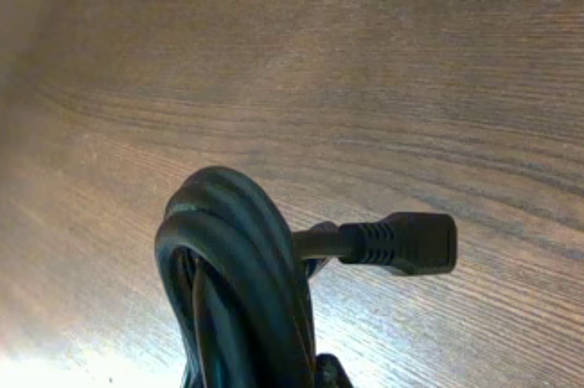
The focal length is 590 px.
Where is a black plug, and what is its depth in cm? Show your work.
Position in the image: (407, 243)
Edges: (398, 212), (398, 270)
Apparent span = 270 − 212 = 58 px
True span ≈ 1.6 cm
Depth = focal length × true span / apparent span = 590 × 1.6 / 58 = 16.3 cm
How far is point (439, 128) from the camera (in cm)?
24.0
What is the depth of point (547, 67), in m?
0.210
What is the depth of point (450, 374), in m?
0.228
